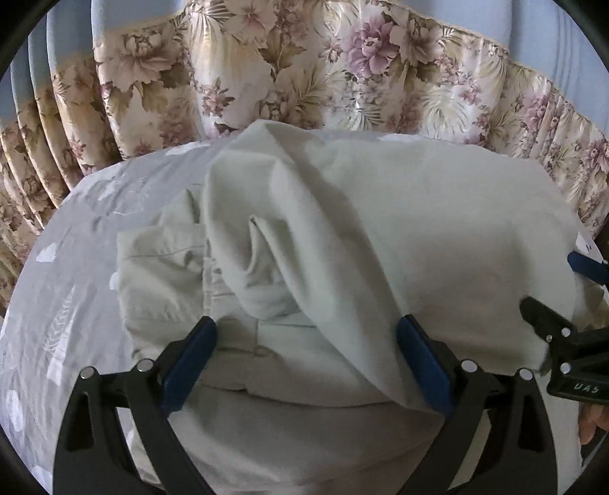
distance from camera to pixel (120, 153): 12.6 in
farther of pixel (137, 169) and pixel (245, 186): Pixel (137, 169)
pixel (276, 252) z distance from camera: 3.7 in
dist pixel (240, 401) to pixel (245, 186): 4.0 in
depth of pixel (158, 256): 5.4 in
camera range to pixel (225, 374): 3.8 in
pixel (240, 401) observed depth: 3.4 in
